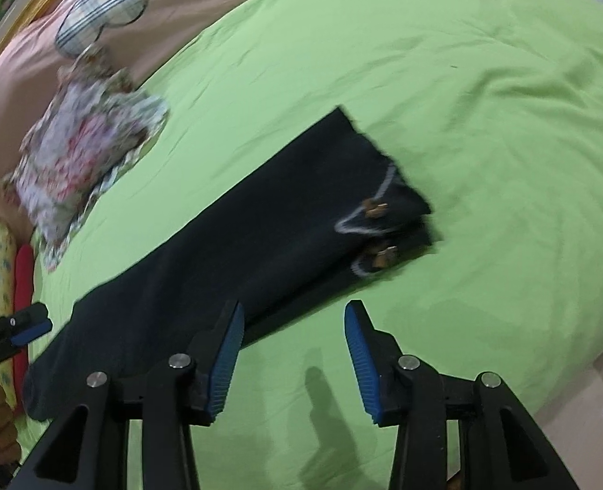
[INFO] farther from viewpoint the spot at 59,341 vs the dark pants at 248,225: the spot at 59,341
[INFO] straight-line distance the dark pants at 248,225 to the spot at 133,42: 524 mm
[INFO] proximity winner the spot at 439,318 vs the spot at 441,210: the spot at 439,318
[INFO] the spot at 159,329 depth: 232 mm
